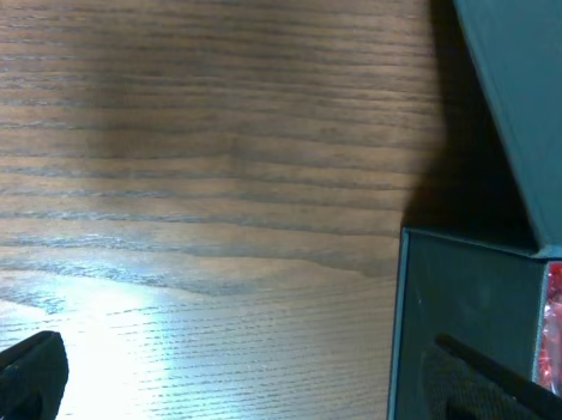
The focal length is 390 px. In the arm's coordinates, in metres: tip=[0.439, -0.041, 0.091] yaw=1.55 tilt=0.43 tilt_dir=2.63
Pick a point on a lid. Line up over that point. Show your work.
Lid: at (543, 42)
Where the gripper would land: (196, 268)
Offset right in the picture ≈ 0.142 m
Offset up in the picture ≈ 0.104 m
Picture right, in the arm's axes = (cos(yaw), sin(yaw)) = (cos(1.55), sin(1.55)) = (0.021, 1.000)
Picture up, in the arm's axes = (-sin(yaw), cos(yaw)) = (-1.000, 0.021)
Move = offset right × picture right + offset up × picture up = 0.142 × (0.021, 1.000) + 0.104 × (-1.000, 0.021) = (-0.101, 0.144) m
Goal = tip + move = (0.439, -0.041) + (-0.101, 0.144) = (0.338, 0.103) m
Distance to move = √((-0.101)² + 0.144²) = 0.176 m
Lined up before moving (within 0.02 m)? 0.176 ≥ 0.02, so no
